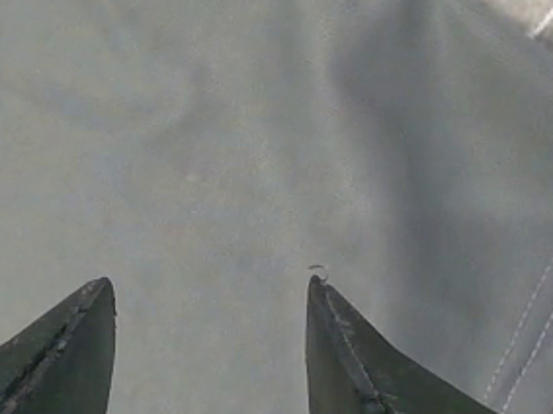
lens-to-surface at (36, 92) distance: 9.7 inches
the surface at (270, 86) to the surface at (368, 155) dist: 1.4 inches
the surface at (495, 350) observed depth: 9.2 inches
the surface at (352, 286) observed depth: 9.4 inches
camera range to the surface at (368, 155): 9.0 inches
